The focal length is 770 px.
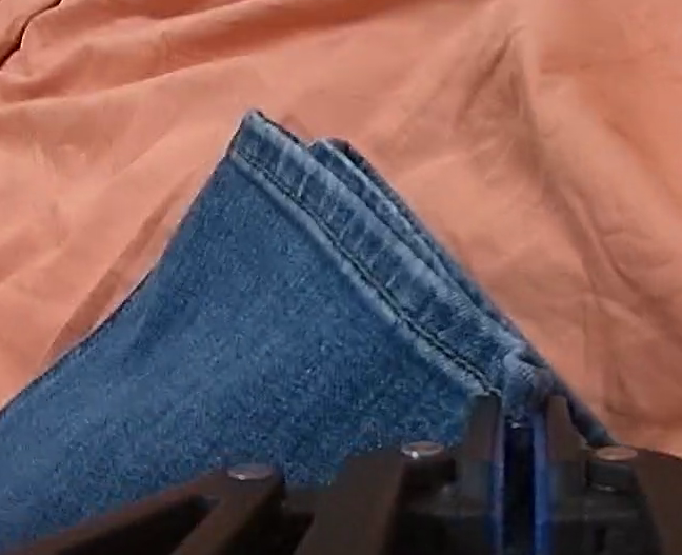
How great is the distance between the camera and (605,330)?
6.27 inches

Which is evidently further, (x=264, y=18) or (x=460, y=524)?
(x=264, y=18)

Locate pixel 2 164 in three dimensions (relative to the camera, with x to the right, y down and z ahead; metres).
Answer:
(-0.256, -0.077, 0.543)

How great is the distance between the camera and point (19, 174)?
1.637ft

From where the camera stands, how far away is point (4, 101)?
0.64 metres

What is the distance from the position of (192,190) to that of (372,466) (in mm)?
234

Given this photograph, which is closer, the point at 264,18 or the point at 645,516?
the point at 645,516

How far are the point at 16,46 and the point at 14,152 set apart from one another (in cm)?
29.9

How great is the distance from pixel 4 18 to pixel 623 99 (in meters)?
0.80

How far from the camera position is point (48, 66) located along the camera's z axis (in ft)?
1.87

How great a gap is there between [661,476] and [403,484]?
31 mm

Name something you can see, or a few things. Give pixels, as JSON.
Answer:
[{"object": "jeans", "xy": [283, 339]}]

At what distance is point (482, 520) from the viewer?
0.09 meters

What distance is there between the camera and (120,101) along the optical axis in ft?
1.34

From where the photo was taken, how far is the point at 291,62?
322mm

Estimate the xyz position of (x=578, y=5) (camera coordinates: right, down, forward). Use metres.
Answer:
(0.064, -0.076, 0.203)

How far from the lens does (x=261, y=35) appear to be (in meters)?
0.35

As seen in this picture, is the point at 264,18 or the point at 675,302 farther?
the point at 264,18
